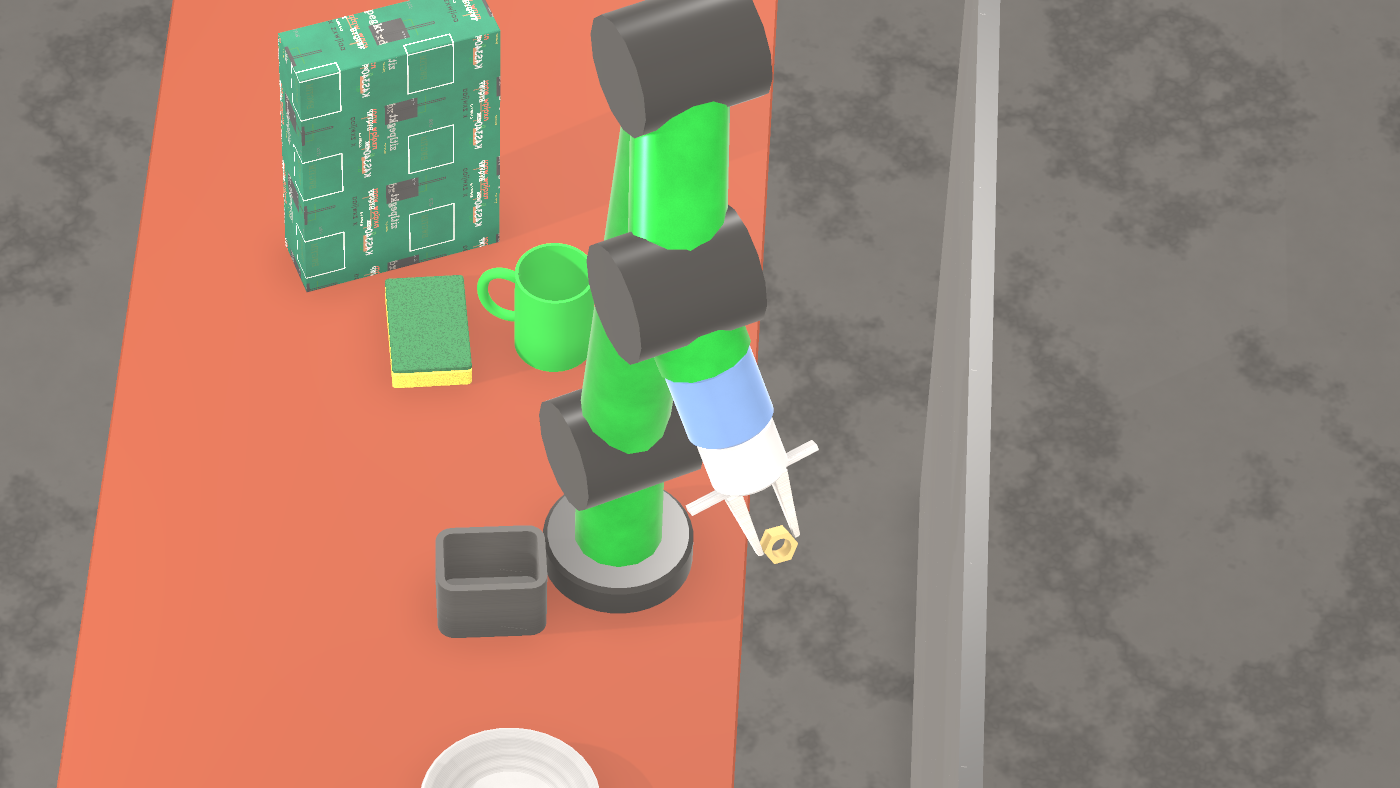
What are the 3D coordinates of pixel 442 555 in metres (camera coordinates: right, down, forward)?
(-0.224, 0.140, 5.137)

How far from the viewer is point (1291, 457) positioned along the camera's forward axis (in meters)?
6.396

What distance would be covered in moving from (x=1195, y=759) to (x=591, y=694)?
1.178 metres

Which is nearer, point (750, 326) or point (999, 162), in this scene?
point (750, 326)

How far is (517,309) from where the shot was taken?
5.330 metres

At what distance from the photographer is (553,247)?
17.507 ft

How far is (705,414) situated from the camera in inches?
184.35

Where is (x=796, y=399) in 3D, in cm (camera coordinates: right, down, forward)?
(10.5, 0.6, 642.8)

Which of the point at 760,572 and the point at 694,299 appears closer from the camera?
the point at 694,299

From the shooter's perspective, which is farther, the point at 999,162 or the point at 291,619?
the point at 999,162

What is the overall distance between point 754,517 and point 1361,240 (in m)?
0.797

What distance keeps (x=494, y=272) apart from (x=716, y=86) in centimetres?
77.8

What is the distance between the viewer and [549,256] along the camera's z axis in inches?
210.42

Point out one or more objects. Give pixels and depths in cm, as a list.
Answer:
- mug [547, 306]: 529.4 cm
- nut [784, 551]: 479.6 cm

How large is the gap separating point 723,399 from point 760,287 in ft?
0.335

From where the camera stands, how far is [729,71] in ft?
15.046

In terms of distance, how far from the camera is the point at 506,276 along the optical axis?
17.478ft

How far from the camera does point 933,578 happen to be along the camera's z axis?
5.737m
